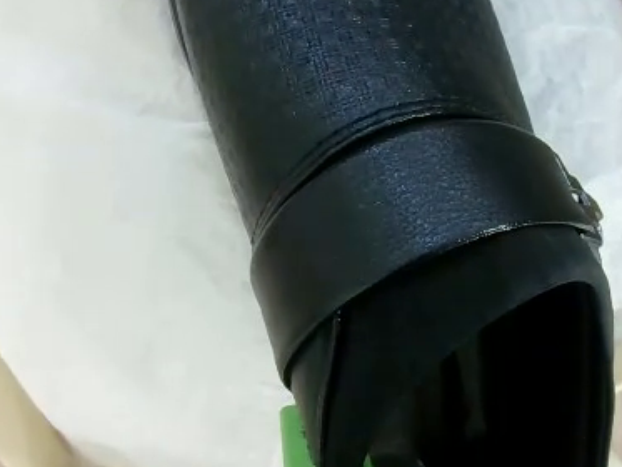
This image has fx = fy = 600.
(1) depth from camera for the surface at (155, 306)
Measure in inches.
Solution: 10.5
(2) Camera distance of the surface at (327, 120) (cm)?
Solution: 10.8
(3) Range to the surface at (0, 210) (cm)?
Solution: 26.1
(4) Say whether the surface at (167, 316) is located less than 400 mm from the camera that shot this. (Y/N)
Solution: Y
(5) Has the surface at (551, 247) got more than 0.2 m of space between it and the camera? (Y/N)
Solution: N
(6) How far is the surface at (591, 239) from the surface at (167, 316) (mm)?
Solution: 205
